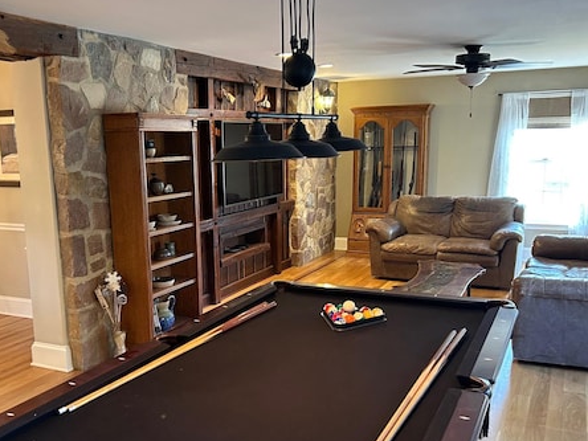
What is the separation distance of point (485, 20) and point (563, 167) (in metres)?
4.17

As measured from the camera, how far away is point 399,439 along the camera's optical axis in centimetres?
169

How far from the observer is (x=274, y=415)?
182 cm

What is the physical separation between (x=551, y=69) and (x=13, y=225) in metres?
6.41

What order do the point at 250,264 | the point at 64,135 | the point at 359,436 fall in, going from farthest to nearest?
the point at 250,264
the point at 64,135
the point at 359,436

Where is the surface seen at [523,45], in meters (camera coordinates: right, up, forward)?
(2.00, 1.52, 5.47)

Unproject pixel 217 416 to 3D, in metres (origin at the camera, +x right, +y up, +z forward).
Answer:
(-0.24, -0.61, 1.81)

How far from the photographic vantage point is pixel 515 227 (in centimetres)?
664

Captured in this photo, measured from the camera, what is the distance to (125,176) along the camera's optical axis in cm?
414

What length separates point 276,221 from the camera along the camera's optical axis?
708 centimetres

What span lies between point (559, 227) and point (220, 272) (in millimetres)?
4503

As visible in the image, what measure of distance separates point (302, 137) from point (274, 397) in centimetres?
120

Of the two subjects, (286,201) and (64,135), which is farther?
(286,201)

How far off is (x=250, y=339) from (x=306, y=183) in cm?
514

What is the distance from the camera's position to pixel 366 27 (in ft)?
14.1

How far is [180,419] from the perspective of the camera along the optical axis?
70.3 inches

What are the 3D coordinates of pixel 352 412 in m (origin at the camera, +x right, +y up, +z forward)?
(0.18, -0.60, 1.85)

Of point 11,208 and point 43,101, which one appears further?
point 11,208

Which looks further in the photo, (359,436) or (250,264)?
(250,264)

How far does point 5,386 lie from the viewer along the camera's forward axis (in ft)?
12.6

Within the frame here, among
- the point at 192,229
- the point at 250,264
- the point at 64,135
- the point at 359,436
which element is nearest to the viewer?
the point at 359,436

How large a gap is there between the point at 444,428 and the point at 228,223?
4.54 m

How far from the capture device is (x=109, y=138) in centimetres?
417
